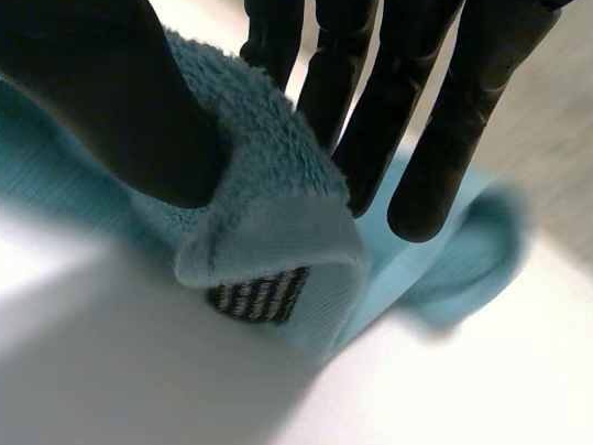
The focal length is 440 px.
depth at the spot at pixel <534, 119> - 0.599 m
estimated 3D distance, the spot at pixel <582, 118> to the spot at pixel <514, 158> - 0.092 m
the spot at pixel <501, 129> camera range - 0.619 m
direct distance the spot at pixel <501, 129>–the spot at pixel <579, 18> - 0.154 m
camera depth of the spot at pixel <582, 118> - 0.577 m
the spot at pixel <507, 95> camera range - 0.601 m
